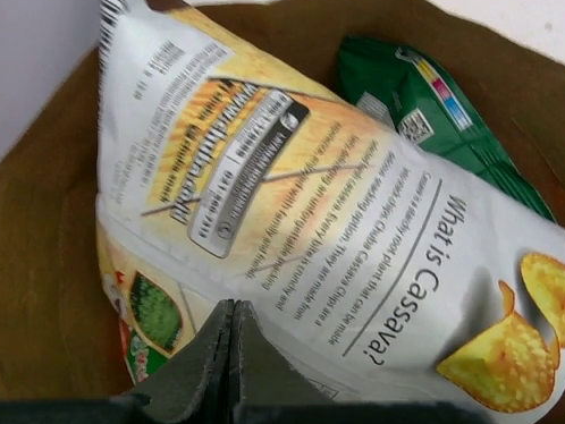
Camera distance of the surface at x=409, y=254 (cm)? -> Approx. 14.1 centimeters.
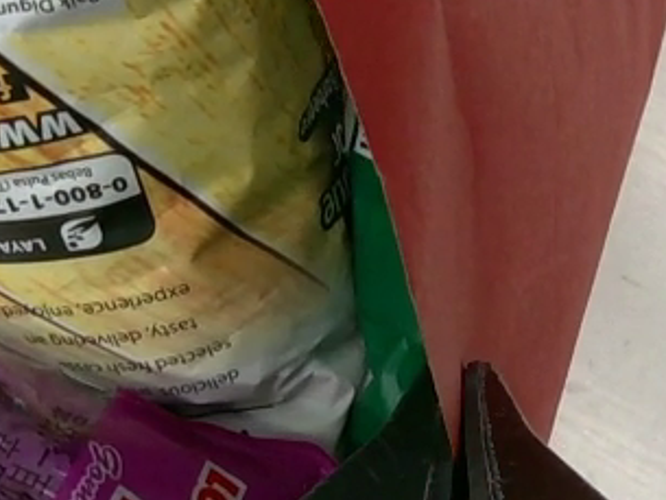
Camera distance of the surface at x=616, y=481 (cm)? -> Approx. 40.4 centimeters.
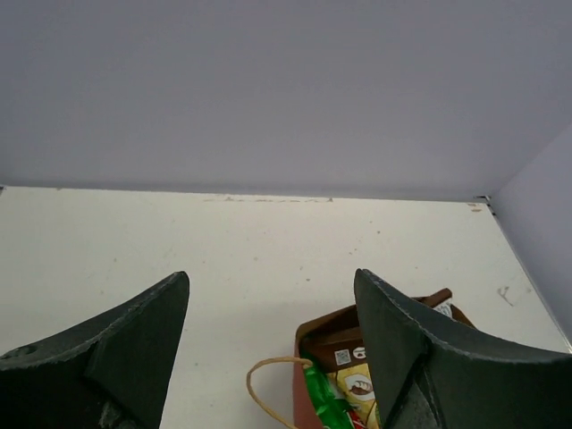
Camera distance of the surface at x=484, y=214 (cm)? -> Approx. 90.1 centimeters.
